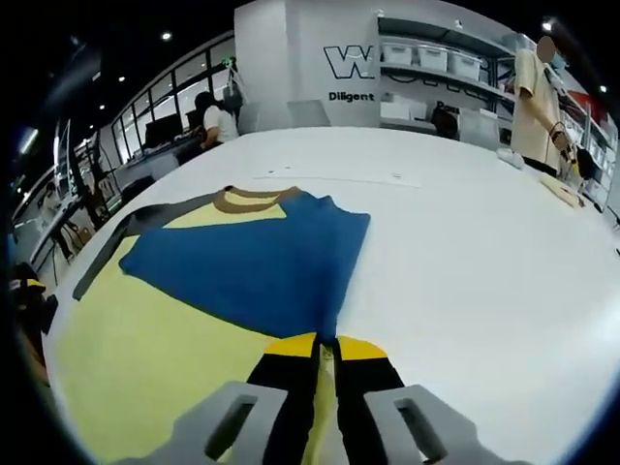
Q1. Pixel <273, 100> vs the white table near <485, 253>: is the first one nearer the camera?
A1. no

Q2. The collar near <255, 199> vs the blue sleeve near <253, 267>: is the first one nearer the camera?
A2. no

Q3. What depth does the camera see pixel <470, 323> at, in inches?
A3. 4.6 inches

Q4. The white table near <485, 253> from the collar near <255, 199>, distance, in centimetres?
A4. 30.1 centimetres

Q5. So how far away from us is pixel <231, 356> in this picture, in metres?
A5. 0.111 metres

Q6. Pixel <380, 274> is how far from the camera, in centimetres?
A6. 16.3 centimetres

